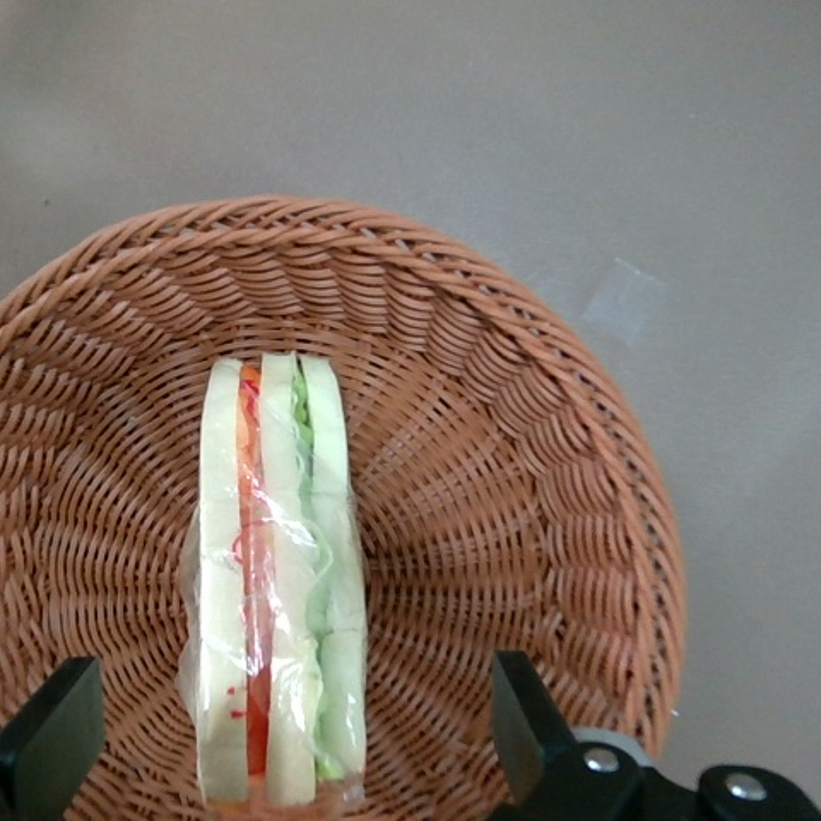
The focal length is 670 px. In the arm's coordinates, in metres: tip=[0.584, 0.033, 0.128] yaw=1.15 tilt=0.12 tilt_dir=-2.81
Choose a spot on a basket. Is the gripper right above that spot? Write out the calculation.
Basket: pixel (517, 522)
Going straight down, the gripper lands at: (308, 592)
Error right in the picture ≈ 0.076 m
Error up in the picture ≈ 0.001 m
Picture right, in the arm's axes = (cos(yaw), sin(yaw)) = (cos(1.15), sin(1.15)) = (0.408, 0.913)
Picture up, in the arm's axes = (-sin(yaw), cos(yaw)) = (-0.913, 0.408)
Move = error right * picture right + error up * picture up = 0.076 * (0.408, 0.913) + 0.001 * (-0.913, 0.408) = (0.030, 0.070) m
Goal = tip + move = (0.584, 0.033) + (0.030, 0.070) = (0.614, 0.103) m
Distance to move = sqrt(0.030^2 + 0.070^2) = 0.076 m
Lined up (within 0.02 m)? 0.076 >= 0.02, so no
